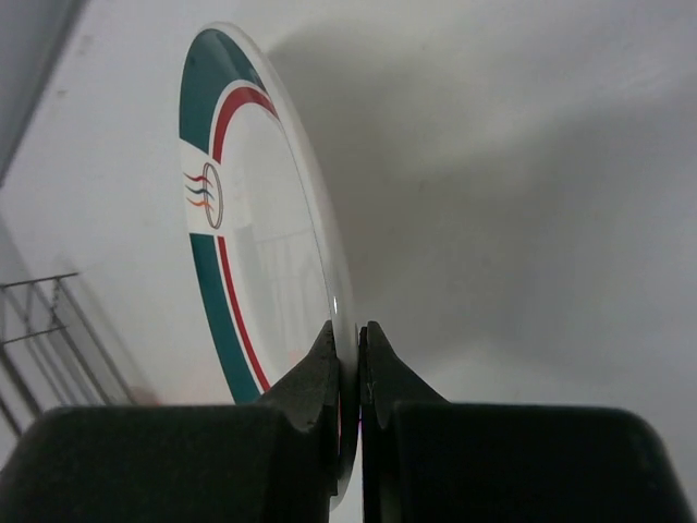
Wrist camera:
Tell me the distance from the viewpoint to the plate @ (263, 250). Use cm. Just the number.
23.6

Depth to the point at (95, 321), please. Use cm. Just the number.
56.8

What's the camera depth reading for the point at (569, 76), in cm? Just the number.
14.8

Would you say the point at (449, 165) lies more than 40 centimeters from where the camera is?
no

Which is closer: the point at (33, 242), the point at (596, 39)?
point at (596, 39)

